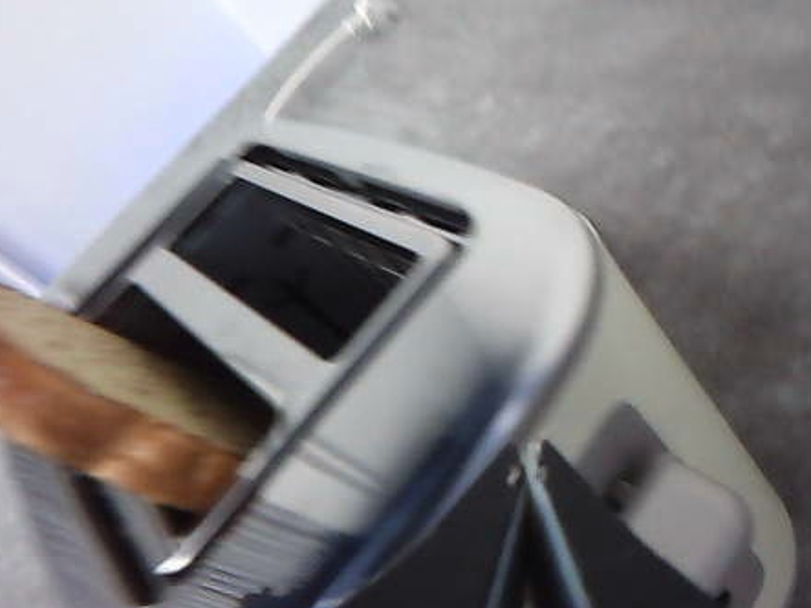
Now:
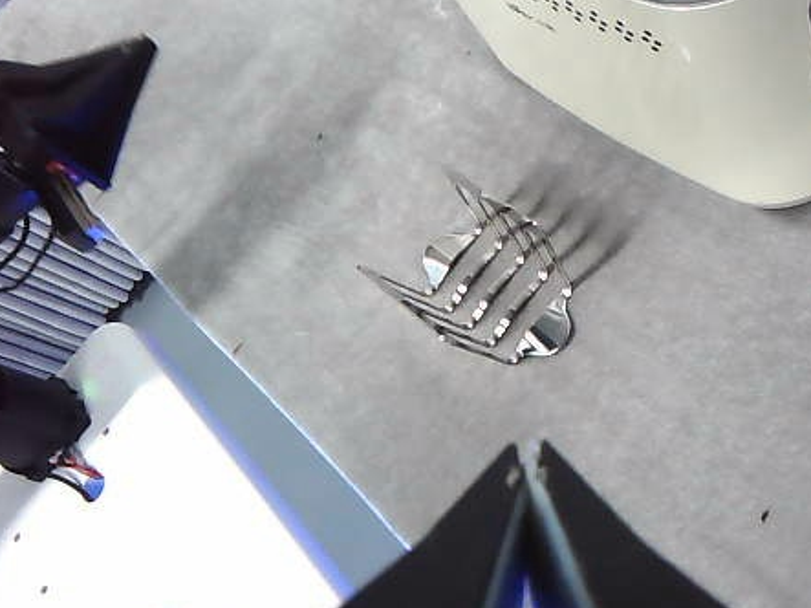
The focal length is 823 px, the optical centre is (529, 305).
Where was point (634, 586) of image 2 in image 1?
on the gripper
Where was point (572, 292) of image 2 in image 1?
out of view
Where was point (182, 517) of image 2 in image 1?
out of view
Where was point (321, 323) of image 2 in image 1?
out of view
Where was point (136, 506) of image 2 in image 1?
out of view
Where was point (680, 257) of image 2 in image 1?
out of view
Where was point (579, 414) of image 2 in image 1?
out of view
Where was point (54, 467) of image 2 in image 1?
out of view
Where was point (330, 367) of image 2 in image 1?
out of view
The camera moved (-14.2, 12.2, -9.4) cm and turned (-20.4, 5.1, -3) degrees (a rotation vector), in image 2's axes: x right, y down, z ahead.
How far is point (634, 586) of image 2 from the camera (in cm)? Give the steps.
Match in image 1: it moves with the camera, so can't triangulate
Depth: about 8.6 cm
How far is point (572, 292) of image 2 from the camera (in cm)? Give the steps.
Match in image 1: out of view, so can't triangulate
Depth: about 45.8 cm
